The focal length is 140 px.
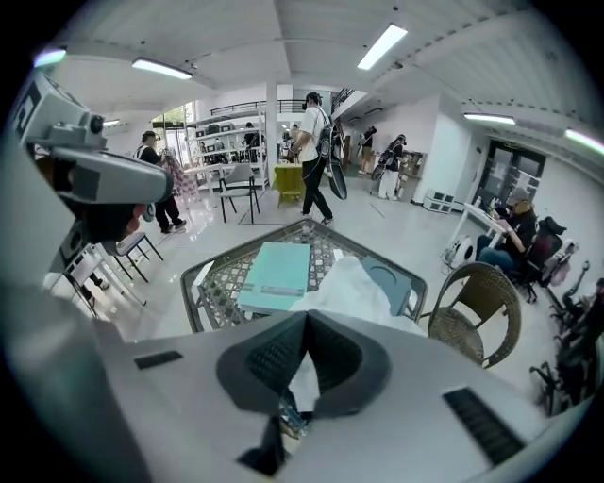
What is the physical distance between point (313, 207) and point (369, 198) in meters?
1.566

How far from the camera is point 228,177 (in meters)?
1.877

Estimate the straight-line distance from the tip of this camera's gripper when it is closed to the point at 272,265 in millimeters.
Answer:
324

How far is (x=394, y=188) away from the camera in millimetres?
3078

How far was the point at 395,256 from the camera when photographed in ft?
5.078

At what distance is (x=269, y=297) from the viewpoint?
0.328 metres

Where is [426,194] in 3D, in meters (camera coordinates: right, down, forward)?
(3.002, -1.144, 2.899)

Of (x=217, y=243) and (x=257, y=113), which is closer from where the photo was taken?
(x=217, y=243)

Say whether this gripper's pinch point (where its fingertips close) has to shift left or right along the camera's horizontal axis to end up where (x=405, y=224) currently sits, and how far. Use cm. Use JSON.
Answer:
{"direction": "right", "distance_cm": 171.8}

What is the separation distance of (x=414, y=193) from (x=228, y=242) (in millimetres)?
4151

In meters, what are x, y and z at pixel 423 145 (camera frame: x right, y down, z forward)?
(2.779, -2.264, 2.470)

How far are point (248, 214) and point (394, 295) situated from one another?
2.366 m

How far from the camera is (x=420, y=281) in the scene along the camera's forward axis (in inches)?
16.20

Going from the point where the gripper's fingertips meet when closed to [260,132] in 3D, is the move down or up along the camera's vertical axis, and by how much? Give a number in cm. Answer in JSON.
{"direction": "up", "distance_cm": 235.5}

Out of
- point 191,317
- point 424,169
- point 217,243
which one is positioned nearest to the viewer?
point 191,317

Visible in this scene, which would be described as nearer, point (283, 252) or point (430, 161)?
point (283, 252)

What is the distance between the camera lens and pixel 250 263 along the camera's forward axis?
47.6 centimetres

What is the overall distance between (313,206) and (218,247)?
169.2cm

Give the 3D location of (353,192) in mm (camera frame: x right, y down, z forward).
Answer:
(1180, -1206, 3453)

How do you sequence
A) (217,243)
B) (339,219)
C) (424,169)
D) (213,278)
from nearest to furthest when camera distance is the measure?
(213,278), (217,243), (339,219), (424,169)

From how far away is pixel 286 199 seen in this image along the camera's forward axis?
275.7cm

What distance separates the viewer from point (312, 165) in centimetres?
147.4

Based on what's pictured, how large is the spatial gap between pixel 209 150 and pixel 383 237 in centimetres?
416.8

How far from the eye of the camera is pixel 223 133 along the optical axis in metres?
2.500

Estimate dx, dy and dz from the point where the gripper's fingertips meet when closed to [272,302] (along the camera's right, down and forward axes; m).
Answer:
(-0.077, 0.096, 0.212)

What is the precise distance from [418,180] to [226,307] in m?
4.212

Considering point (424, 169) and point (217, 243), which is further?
point (424, 169)
